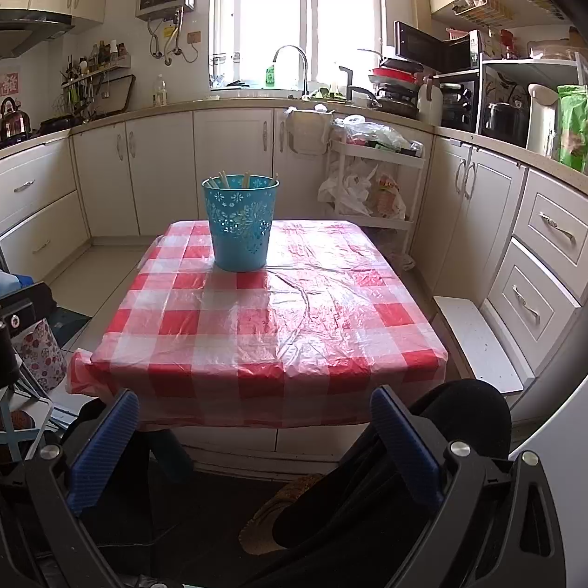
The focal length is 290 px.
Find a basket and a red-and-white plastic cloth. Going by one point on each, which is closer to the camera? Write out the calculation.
Basket: pixel (241, 215), depth ≈ 45.6 cm
Red-and-white plastic cloth: pixel (295, 341), depth ≈ 38.3 cm
Depths: 38.3 < 45.6
Answer: red-and-white plastic cloth
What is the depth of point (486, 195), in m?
0.668
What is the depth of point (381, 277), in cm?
51.6
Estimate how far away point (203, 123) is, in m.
1.111
